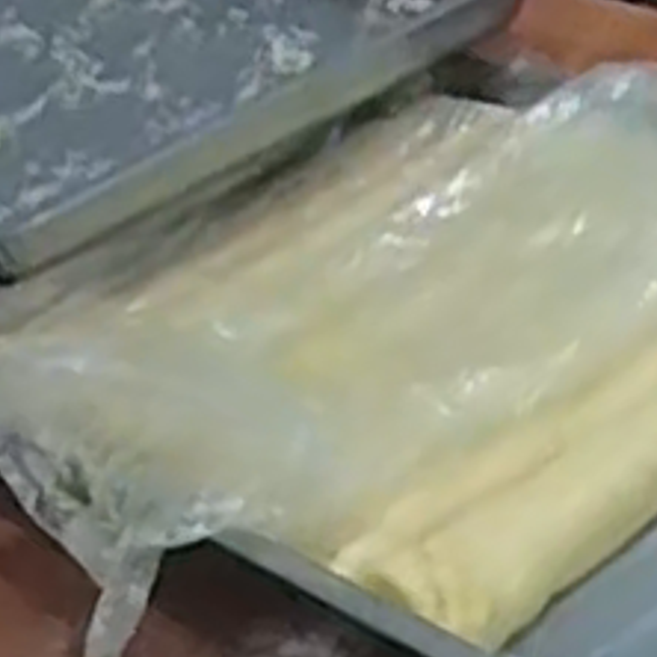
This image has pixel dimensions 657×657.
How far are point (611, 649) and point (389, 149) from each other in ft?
1.33

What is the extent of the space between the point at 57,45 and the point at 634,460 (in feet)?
1.77

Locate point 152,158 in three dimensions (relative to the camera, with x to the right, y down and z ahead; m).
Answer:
(-0.091, -0.087, 0.916)

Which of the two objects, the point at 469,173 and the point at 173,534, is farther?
the point at 469,173

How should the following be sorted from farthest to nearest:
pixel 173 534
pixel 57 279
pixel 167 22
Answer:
pixel 167 22 > pixel 57 279 > pixel 173 534

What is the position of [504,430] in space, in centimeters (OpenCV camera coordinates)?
(7.3, 4.2, 71.7)

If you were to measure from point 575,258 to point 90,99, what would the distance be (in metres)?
0.36

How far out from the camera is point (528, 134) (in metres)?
0.90

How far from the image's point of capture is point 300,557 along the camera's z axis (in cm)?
67.2

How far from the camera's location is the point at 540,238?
2.733 feet

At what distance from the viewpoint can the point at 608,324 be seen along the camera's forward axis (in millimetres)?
767

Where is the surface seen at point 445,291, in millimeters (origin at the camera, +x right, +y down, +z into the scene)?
(55, -17, 815)

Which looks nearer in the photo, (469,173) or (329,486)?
(329,486)

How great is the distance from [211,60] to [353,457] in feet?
1.43

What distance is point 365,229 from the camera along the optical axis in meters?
0.88

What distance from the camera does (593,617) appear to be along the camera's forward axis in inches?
25.78

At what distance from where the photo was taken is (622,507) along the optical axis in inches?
27.95

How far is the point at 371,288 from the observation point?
2.724 ft

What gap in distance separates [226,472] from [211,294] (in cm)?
19.7

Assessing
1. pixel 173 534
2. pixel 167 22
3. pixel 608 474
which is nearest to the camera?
pixel 173 534

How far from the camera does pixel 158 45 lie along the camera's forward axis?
109.0 centimetres

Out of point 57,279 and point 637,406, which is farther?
point 57,279

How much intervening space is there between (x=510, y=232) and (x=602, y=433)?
0.491ft
